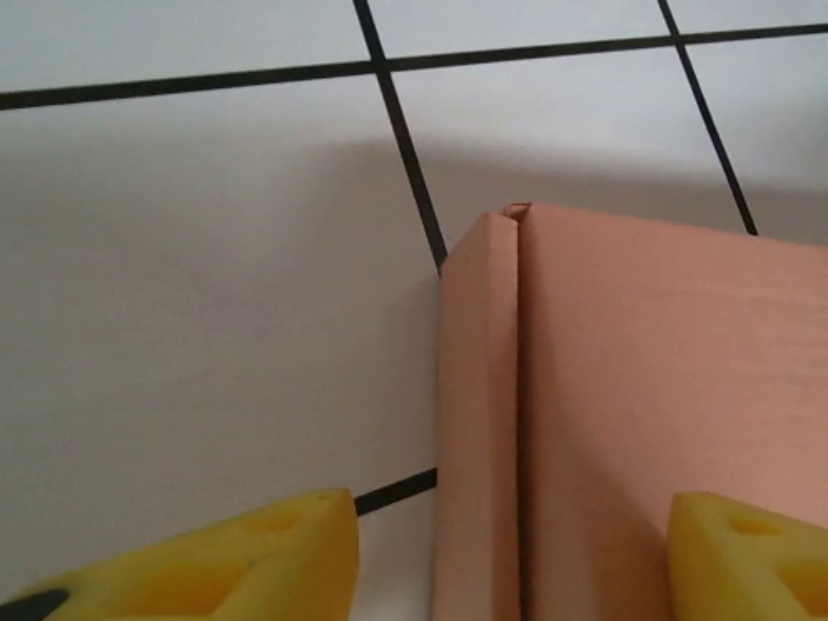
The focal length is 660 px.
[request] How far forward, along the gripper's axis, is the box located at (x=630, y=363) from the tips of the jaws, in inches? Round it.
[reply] roughly 1 in
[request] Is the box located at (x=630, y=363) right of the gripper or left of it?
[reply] right
